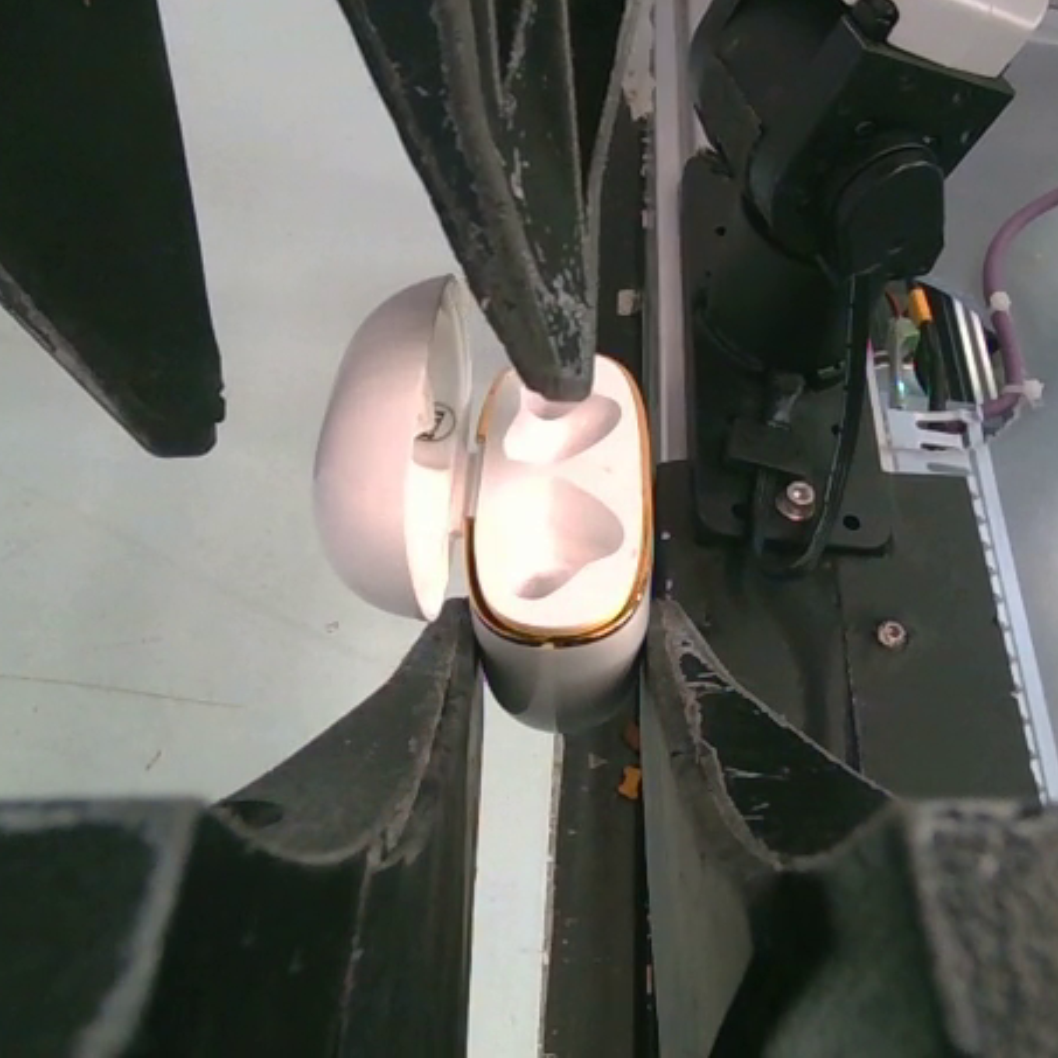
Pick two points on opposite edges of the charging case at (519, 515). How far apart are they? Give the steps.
True span ≈ 4.2 cm
Edge pixels: (326, 414), (647, 582)
Span in the image = √((647 - 326)² + (582 - 414)²) = 362 px
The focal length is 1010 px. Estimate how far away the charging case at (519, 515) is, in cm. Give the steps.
Distance = focal length × true span / span in the image = 1010 × 4.2 / 362 = 11.7 cm
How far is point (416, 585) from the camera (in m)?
0.114
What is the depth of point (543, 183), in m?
0.110
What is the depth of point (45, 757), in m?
0.280
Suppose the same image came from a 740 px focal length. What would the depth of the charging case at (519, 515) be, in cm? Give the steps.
Distance = focal length × true span / span in the image = 740 × 4.2 / 362 = 8.6 cm
